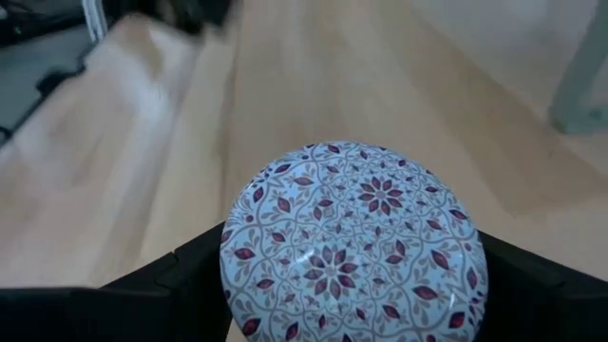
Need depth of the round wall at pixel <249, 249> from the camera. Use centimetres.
~7.1 cm
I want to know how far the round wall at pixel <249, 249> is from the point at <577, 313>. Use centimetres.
~6.2 cm
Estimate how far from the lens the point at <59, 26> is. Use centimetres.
~56.1 cm
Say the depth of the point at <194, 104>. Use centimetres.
~27.3 cm
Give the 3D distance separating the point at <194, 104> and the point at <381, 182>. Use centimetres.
~23.6 cm
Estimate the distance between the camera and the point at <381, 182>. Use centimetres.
~7.9 cm
